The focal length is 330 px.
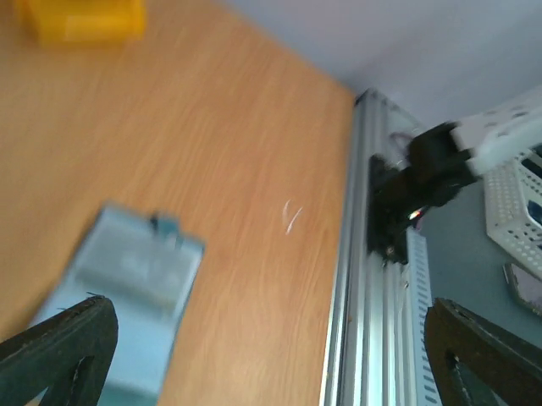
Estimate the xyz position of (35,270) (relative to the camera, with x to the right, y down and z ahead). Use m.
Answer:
(-0.181, 0.054, 0.256)

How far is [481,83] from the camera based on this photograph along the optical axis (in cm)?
66.0

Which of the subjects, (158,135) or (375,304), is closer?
(158,135)

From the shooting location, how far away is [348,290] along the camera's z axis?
0.408m

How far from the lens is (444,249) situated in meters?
0.549

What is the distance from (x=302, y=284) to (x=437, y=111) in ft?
1.852

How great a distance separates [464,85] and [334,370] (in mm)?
622

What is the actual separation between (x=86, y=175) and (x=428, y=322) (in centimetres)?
31.5

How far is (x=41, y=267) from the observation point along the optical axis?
25.9cm

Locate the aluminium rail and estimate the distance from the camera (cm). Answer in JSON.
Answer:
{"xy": [373, 296], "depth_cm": 42.2}

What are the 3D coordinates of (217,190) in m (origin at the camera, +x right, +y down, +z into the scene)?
(-0.059, -0.011, 0.381)

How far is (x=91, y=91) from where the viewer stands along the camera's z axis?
0.361 m

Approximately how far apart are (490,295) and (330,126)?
0.391m

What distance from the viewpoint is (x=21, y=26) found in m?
0.356

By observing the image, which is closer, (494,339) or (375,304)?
(494,339)

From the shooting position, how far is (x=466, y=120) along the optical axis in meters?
0.417

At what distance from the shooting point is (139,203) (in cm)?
32.6

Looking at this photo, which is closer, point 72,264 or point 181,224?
point 72,264
